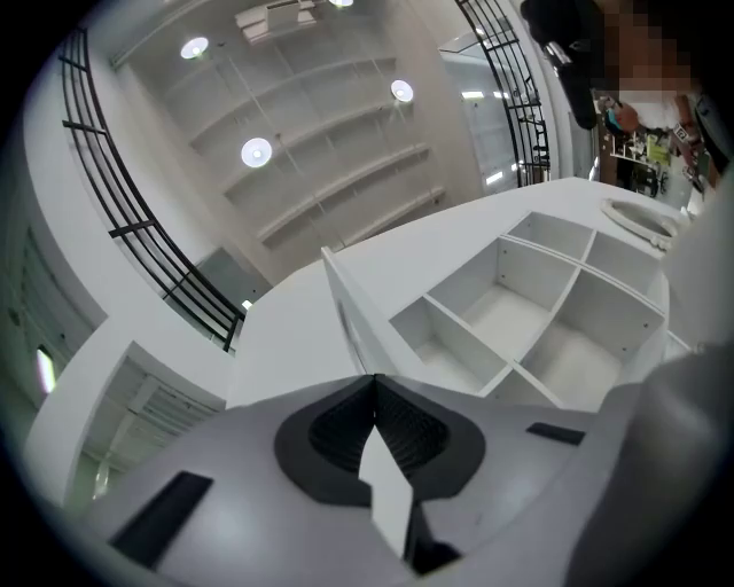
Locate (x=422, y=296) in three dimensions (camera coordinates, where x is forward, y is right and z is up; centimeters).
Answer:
(52.0, 16.3, -1.4)

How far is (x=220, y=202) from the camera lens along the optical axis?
2.669m

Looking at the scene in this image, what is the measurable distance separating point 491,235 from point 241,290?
4.480 metres

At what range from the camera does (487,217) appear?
1.114 m

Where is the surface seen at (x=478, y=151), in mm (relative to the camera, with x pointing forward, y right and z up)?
(3573, 3048, 3923)

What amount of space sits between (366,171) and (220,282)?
14.349 feet

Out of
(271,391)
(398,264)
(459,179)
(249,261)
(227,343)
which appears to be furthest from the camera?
(459,179)

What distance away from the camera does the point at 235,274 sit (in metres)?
3.270

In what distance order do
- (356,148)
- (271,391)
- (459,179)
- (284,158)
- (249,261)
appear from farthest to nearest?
(459,179) > (356,148) > (284,158) > (249,261) > (271,391)

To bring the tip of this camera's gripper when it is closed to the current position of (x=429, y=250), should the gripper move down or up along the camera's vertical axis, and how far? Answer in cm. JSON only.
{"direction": "up", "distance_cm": 33.1}

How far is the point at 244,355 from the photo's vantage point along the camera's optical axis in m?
1.194

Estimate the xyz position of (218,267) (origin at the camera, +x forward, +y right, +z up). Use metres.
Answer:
(3.038, -3.268, 0.525)

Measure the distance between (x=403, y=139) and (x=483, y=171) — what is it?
2.493m

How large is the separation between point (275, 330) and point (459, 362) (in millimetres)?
1252

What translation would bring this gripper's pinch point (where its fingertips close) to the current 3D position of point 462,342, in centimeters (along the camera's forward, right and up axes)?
(33.2, 25.2, -8.8)

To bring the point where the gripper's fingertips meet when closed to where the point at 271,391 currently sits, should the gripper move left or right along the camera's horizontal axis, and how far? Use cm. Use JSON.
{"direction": "left", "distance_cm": 55.5}

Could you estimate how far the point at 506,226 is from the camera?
3.103ft

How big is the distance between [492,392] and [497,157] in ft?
22.062

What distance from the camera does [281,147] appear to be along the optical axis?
294.0cm

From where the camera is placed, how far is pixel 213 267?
298.7 cm

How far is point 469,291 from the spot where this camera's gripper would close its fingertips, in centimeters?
64.3

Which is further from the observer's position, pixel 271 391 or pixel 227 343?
pixel 227 343

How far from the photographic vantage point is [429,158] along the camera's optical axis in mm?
4250

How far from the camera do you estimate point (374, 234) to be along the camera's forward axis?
15.635ft

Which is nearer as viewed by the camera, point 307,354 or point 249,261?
point 307,354

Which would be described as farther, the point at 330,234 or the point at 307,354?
the point at 330,234

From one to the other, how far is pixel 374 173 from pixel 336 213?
4.799 feet
